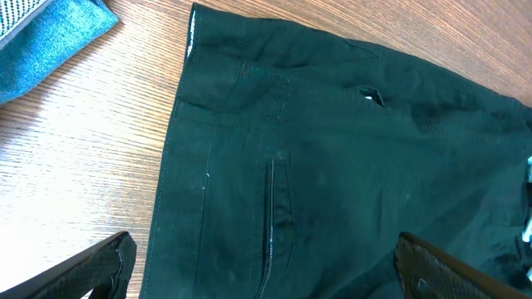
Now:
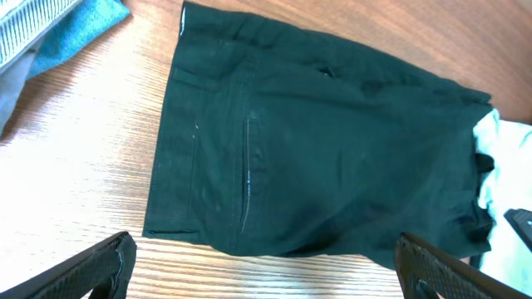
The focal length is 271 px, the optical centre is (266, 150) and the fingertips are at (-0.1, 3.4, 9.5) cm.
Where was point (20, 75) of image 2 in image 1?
out of view
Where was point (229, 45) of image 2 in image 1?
[255, 70]
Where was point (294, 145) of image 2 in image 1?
[328, 190]
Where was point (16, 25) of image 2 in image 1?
out of view
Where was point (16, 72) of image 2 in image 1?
out of view
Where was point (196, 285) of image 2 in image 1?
out of view
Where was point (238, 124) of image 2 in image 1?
[261, 168]
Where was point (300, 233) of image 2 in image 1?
[327, 293]
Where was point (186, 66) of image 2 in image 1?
[196, 98]
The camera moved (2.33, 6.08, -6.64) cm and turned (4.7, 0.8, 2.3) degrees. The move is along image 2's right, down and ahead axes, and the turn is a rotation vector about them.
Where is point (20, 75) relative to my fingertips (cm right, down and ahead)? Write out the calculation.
In image 1: out of view, so can't triangulate
Depth by eye ≈ 19.7 cm
Right of the camera ≈ -18.2 cm
Down from the camera ≈ -5.5 cm
From the fingertips = (right, down, depth) - fingertips = (-18.2, -5.5, 19.7) - (-0.1, 3.4, 9.5) = (-18.1, -8.9, 10.2) cm
Between the fingers? no
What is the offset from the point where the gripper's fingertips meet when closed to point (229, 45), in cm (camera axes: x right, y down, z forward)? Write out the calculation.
In image 1: (255, 70)
Lens distortion: small
Corrected for the turn = (255, 70) rotated by (-4.7, -0.8, -2.3) degrees = (249, 94)
Disparity in y = 94 - 45 = 49 px
Pixels from centre = 94 - 150 = -56 px
Depth = (focal length × move down - pixels from centre × move ahead) / disparity = (271 × 6.08 - (-56) × (-6.64)) / 49 = (1647.68 - 371.84) / 49 = 1275.84 / 49 = 26.0 cm
Right of the camera = (x - centre x) × depth / focal length = (229 - 266) × 26.0 / 271 = -3.5 cm
Down from the camera = (y - centre y) × depth / focal length = (45 - 150) × 26.0 / 271 = -10.1 cm
From the fingertips = (right, down, depth) - fingertips = (-3.5, -10.1, 26.0) - (-0.1, 3.4, 9.5) = (-3.4, -13.5, 16.5) cm
Between the fingers? no
